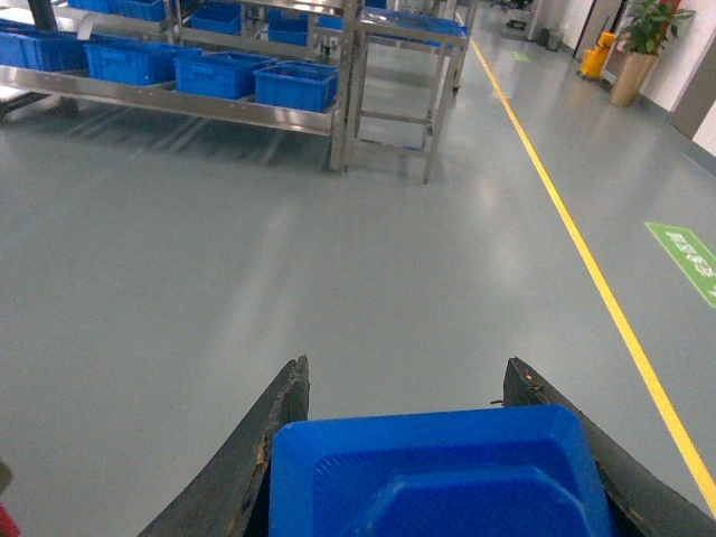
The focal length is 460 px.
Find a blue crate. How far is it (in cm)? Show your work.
Location: (284, 84)
Edge pixels: (256, 80), (330, 91)
Size in the image = √((330 - 256)² + (91 - 80)²) = 75 px
Real size ≈ 36.1 cm
Distance from the camera = focal length · real size / size in the image = 460 · 36.1 / 75 = 221.4 cm
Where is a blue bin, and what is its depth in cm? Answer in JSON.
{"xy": [500, 472], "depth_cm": 6.1}
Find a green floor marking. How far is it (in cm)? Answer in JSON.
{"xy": [682, 245], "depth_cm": 238.3}
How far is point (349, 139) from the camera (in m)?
2.472
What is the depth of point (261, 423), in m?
0.071
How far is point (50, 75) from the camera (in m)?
2.191
